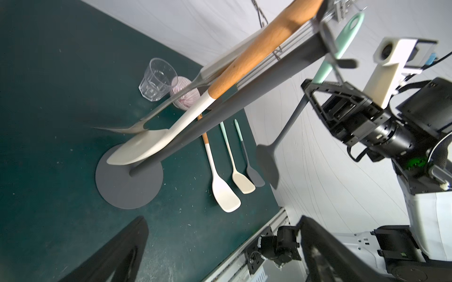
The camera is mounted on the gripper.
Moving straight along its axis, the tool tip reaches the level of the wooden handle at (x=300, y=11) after eight centimetres.
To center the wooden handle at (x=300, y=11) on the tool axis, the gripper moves six centimetres right and eleven centimetres up.
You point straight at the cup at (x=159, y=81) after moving seventeen centimetres left and two centimetres up.
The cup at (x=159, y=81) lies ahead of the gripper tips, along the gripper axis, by thirty-seven centimetres.
